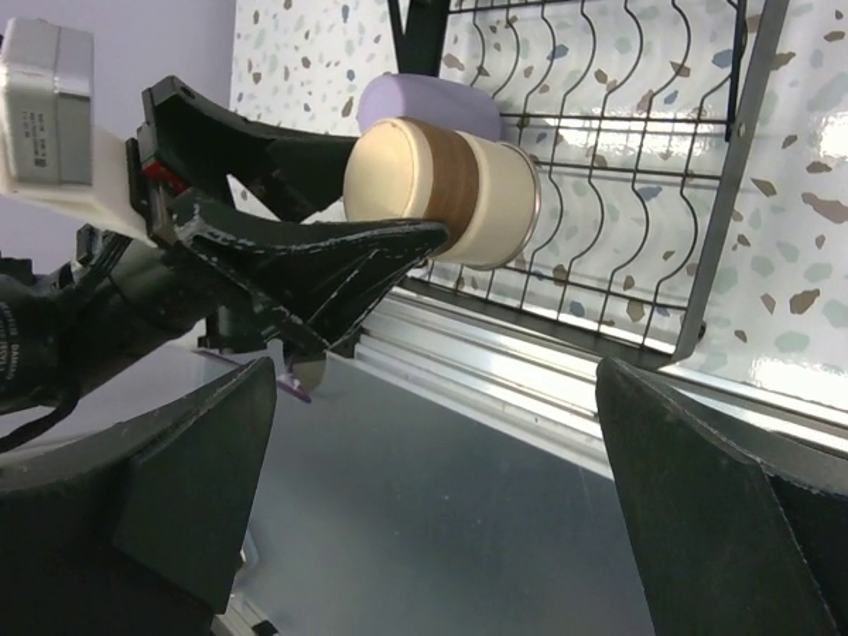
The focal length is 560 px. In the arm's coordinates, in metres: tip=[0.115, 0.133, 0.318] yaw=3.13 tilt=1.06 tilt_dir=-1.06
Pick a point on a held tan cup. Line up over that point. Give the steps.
Held tan cup: at (450, 191)
Going straight down, the gripper lands at: (737, 323)
Offset right in the picture: about -0.073 m
Offset up in the picture: about 0.069 m
Picture right, in the arm's axes = (cos(yaw), sin(yaw)) = (cos(3.13), sin(3.13)) = (-1.000, 0.012)
Picture up, in the arm's axes = (-sin(yaw), cos(yaw)) = (-0.012, -1.000)
Move = offset right * picture right + offset up * picture up = -0.073 * (-1.000, 0.012) + 0.069 * (-0.012, -1.000) = (0.072, -0.070) m
New position = tip + move = (0.115, 0.133) + (0.072, -0.070) = (0.187, 0.063) m
Length of the move = sqrt(0.072^2 + (-0.070)^2) = 0.100 m
Already lined up (within 0.02 m)? 0.100 >= 0.02, so no
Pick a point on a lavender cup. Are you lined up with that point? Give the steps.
Lavender cup: at (426, 99)
Going straight down, the gripper lands at: (737, 323)
Offset right in the picture: about -0.184 m
Offset up in the picture: about 0.165 m
Picture right, in the arm's axes = (cos(yaw), sin(yaw)) = (cos(3.13), sin(3.13)) = (-1.000, 0.012)
Picture up, in the arm's axes = (-sin(yaw), cos(yaw)) = (-0.012, -1.000)
Move = offset right * picture right + offset up * picture up = -0.184 * (-1.000, 0.012) + 0.165 * (-0.012, -1.000) = (0.182, -0.167) m
New position = tip + move = (0.115, 0.133) + (0.182, -0.167) = (0.297, -0.034) m
Length of the move = sqrt(0.182^2 + (-0.167)^2) = 0.247 m
Lined up (within 0.02 m)? 0.247 >= 0.02, so no
